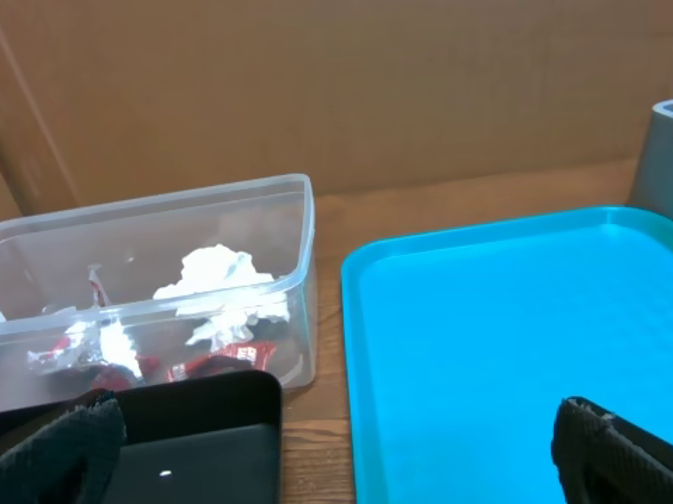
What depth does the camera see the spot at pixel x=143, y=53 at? 56.7 centimetres.
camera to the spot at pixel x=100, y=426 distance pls 8.7 centimetres.
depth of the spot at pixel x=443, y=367 31.8 centimetres.
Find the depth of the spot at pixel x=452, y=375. 30.9 centimetres.
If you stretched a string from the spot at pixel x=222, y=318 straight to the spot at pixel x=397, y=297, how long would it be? 16.9 centimetres.
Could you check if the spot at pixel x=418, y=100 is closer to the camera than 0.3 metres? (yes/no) No.
